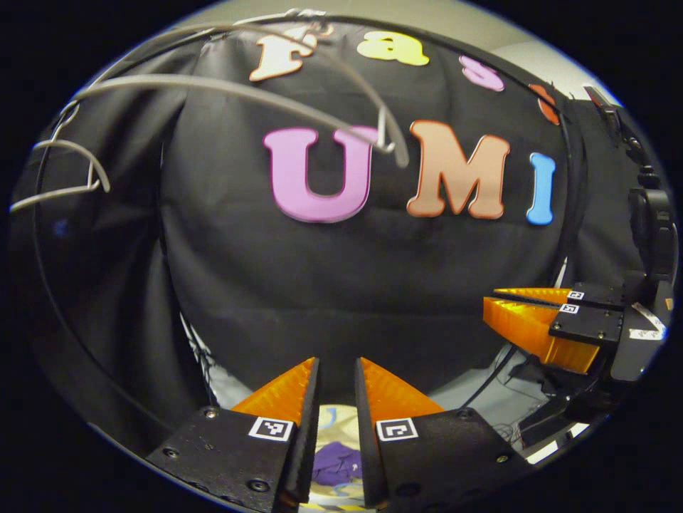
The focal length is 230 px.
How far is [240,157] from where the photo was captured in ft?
1.506

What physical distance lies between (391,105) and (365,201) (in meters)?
0.282

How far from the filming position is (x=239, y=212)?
1.667 feet

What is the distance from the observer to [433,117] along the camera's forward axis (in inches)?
16.53

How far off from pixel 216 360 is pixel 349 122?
0.881 meters

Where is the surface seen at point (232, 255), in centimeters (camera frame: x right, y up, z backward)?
(-28.1, 0.4, -53.8)

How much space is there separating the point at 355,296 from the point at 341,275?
0.245 feet

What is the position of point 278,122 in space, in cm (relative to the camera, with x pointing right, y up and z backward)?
(-14.6, 35.3, -43.0)

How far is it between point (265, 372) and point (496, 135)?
1.064m

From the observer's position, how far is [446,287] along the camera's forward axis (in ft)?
1.845

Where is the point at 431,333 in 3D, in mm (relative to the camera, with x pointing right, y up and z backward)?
(264, -253, -594)

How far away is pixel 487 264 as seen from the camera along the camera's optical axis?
1.806 ft

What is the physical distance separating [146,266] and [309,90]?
0.687 meters

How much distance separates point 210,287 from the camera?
0.555 meters

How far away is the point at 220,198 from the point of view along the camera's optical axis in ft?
1.616

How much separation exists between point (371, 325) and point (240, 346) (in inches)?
15.74

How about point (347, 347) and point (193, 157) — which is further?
point (347, 347)

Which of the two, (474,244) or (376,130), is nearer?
(376,130)

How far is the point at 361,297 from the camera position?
22.73 inches

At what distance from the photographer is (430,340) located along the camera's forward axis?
0.607 metres
